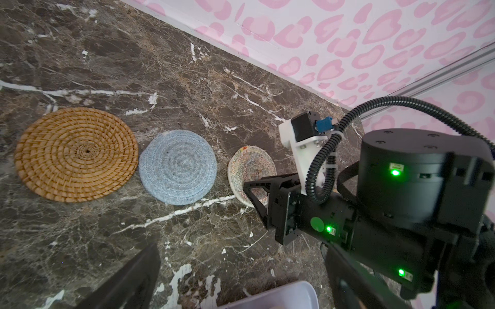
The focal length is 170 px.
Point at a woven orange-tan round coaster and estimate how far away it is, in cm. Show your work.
Location: (76, 157)
Opposite edges: (73, 108), (79, 201)
Size in the image = sqrt((79 - 73)^2 + (201 - 108)^2) = 93 px
Physical size ≈ 10.5 cm
Depth = focal length * physical size / size in the image = 170 * 10.5 / 93 = 19.2 cm
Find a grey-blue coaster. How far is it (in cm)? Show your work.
Location: (178, 161)
Opposite edges: (154, 196), (203, 138)
Size in the image = sqrt((203 - 154)^2 + (196 - 138)^2) = 76 px
Physical size ≈ 10.6 cm
Depth = focal length * physical size / size in the image = 170 * 10.6 / 76 = 23.7 cm
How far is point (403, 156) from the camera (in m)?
0.114
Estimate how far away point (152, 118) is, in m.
0.256
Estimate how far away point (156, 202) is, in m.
0.228
